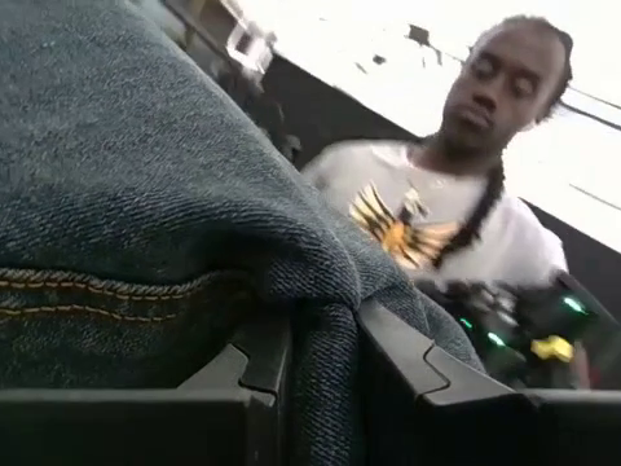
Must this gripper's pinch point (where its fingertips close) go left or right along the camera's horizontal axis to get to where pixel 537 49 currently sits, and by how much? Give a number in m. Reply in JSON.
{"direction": "right", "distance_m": 0.344}

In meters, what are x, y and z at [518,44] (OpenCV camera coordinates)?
(0.319, -0.291, 0.676)

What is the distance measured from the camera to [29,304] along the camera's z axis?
0.093m

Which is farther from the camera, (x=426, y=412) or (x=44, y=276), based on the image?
(x=44, y=276)

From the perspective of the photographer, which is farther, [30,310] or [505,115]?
[505,115]

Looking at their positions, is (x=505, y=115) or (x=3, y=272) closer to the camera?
(x=3, y=272)

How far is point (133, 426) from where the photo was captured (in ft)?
0.110

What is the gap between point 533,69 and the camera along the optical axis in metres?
0.674

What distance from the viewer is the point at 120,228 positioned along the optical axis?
0.315ft

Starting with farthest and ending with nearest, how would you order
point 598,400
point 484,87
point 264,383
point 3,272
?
point 484,87, point 3,272, point 264,383, point 598,400

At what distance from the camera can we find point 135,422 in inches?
1.32

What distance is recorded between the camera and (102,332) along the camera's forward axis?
0.098m

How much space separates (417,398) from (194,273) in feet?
0.212

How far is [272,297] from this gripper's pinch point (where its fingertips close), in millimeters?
19

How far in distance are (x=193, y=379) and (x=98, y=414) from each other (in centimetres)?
2.6

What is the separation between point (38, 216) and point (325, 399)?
0.077 m

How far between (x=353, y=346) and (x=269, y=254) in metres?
0.028

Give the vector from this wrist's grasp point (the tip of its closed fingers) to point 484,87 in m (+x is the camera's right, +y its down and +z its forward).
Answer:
(0.277, -0.253, 0.587)

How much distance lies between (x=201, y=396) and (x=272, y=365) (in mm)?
32

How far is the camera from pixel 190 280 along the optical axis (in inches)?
4.08

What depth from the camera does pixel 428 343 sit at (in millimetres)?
74

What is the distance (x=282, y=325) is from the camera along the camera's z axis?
8.1 centimetres

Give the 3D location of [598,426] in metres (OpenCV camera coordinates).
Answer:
(0.024, 0.016, 0.037)

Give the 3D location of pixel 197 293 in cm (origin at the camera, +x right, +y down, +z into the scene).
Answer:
(-2.8, 1.5, 10.3)

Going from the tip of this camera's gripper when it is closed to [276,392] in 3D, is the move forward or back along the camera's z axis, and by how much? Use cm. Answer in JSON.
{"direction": "back", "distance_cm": 5.0}

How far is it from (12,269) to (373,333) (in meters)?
0.084

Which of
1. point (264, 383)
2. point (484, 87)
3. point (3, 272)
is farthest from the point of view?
point (484, 87)
